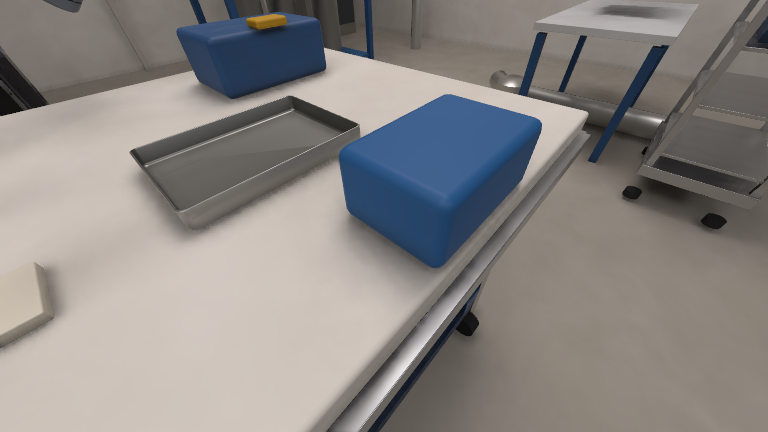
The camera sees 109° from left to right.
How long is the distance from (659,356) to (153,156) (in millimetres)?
1628

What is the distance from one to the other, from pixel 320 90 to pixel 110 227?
0.514 m

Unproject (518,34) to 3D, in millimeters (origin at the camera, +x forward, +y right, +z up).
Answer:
(3857, 1886, 2545)

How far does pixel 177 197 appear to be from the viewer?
39.4cm

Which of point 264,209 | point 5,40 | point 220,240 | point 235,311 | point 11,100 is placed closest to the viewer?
point 235,311

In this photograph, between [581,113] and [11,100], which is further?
[11,100]

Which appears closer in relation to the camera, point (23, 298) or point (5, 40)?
point (23, 298)

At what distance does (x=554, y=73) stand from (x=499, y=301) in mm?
3319

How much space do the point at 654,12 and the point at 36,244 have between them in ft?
9.990

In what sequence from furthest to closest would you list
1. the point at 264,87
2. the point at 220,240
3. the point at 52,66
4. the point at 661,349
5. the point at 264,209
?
the point at 52,66
the point at 661,349
the point at 264,87
the point at 264,209
the point at 220,240

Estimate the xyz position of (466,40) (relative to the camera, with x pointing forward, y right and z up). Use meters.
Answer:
(4.367, 1.310, 2.786)

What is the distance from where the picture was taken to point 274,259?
315mm

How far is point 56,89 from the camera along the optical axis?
3295 millimetres

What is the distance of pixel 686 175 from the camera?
140.2 centimetres

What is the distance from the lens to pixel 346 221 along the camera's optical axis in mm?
356

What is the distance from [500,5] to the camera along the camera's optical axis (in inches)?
150.51

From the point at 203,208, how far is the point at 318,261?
0.164 m

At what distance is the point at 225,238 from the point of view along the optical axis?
1.115 ft

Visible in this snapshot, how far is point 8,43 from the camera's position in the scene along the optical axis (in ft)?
9.655

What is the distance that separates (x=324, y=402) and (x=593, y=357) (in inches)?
47.62

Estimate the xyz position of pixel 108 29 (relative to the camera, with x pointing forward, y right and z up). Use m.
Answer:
(3.407, -3.412, 2.310)

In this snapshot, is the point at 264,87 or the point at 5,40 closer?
the point at 264,87

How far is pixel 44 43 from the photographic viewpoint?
122.44 inches
